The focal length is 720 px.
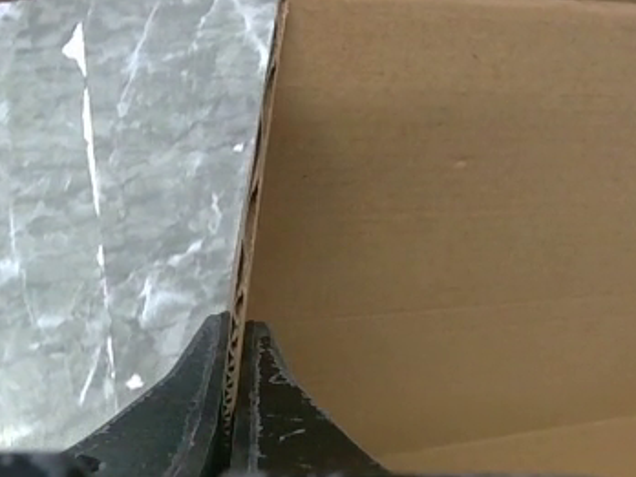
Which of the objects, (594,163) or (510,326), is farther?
(510,326)

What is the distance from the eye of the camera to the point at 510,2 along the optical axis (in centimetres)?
11.8

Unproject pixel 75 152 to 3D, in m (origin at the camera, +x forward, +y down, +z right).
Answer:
(0.315, -0.039, -0.109)

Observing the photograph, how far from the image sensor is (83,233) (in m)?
0.303

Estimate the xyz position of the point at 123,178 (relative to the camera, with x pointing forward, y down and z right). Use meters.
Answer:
(0.318, -0.027, -0.088)

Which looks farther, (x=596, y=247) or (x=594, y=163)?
(x=596, y=247)

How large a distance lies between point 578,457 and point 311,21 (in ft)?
0.787

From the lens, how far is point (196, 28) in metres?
0.359

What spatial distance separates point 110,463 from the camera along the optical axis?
0.074m

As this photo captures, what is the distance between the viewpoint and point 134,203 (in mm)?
315

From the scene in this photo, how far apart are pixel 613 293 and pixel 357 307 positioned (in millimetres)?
74

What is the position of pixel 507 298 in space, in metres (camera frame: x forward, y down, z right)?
(0.193, 0.016, 0.050)

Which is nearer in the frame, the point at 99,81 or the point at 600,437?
the point at 600,437

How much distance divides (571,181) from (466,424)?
0.127 metres

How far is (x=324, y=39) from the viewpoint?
0.376 feet

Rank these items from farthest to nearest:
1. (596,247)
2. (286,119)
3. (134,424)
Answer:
(596,247)
(286,119)
(134,424)

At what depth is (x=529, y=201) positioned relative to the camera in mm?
161

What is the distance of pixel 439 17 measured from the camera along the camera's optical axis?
11.7cm

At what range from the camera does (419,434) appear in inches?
10.09

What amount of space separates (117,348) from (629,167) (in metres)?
0.208

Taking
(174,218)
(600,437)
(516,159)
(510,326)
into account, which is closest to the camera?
(516,159)

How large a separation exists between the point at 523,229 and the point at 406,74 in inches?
2.41

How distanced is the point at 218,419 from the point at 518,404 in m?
0.183
